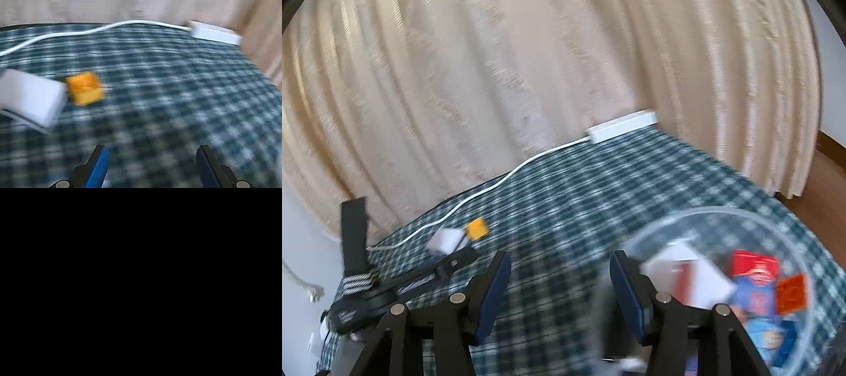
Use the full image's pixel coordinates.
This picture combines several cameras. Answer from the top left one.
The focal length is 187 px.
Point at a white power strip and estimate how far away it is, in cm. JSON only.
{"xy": [215, 33], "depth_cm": 44.7}
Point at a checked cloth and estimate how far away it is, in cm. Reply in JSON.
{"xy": [154, 85], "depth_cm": 27.1}
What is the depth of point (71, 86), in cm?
20.1
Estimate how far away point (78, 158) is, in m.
0.167
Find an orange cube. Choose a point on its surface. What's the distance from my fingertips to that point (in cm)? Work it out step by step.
Where the fingertips would meet: pixel (150, 148), depth ~ 13.1 cm
Orange cube: pixel (85, 88), depth ~ 20.4 cm
Ahead = object depth - fingertip depth = 20.4 - 13.1 = 7.3 cm
Right of the fingertips ~ -7.5 cm
Down from the fingertips ~ -4.8 cm
Distance = sqrt(ahead**2 + right**2 + down**2) = sqrt(7.3**2 + (-7.5)**2 + (-4.8)**2) = 11.5 cm
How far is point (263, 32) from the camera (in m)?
0.426
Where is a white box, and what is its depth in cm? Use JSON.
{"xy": [27, 97], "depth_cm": 15.7}
